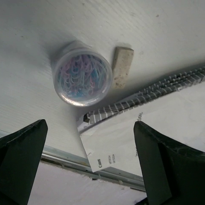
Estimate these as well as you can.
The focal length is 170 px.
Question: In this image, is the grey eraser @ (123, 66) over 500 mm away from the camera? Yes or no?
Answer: no

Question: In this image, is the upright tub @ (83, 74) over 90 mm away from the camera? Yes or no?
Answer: yes

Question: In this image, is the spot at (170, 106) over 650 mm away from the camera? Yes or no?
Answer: no

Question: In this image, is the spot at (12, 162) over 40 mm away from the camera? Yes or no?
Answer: yes

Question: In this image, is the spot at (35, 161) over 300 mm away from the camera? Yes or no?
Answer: no

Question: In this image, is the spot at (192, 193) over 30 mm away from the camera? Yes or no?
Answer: yes

